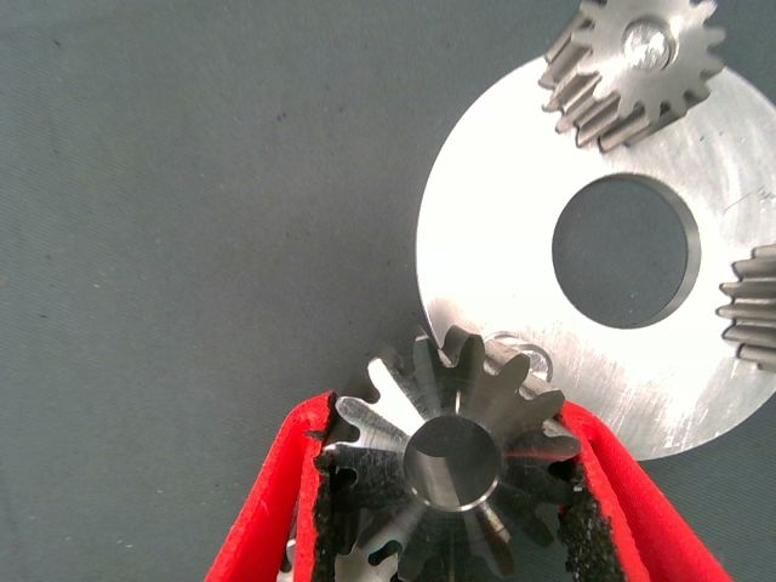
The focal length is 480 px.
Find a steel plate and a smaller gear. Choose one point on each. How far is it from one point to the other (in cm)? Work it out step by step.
Steel plate: pixel (485, 218), depth ≈ 15.4 cm
Smaller gear: pixel (451, 468), depth ≈ 7.4 cm
Offset in the image plane ≈ 5.6 cm
Depth offset = 15.4 - 7.4 = 8.0 cm
Distance = √(offset in the image plane² + depth offset²) = √(5.6² + 8.0²) = 9.8 cm
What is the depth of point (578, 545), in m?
0.07
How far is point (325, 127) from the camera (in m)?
0.16
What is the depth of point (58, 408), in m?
0.16
